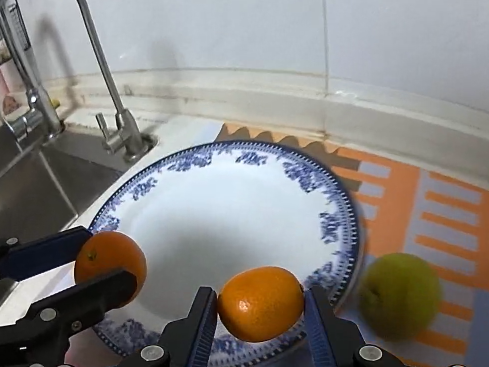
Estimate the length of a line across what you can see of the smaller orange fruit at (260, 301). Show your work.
Real span ≈ 2.9 cm
Endpoints: (251, 269), (271, 338)
Span in pixels = √((271 - 251)² + (338 - 269)²) = 72 px
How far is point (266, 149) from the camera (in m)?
0.284
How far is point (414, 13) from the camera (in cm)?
19.2
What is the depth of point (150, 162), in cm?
32.5
